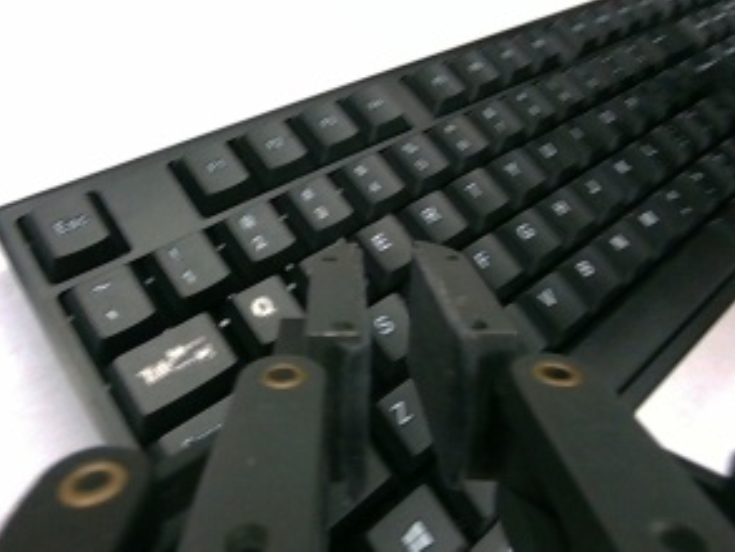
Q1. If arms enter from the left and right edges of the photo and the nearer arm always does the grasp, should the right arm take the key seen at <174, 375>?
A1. No.

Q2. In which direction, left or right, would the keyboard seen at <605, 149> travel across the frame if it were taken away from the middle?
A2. Right.

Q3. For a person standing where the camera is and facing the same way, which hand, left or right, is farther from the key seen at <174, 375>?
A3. Right.

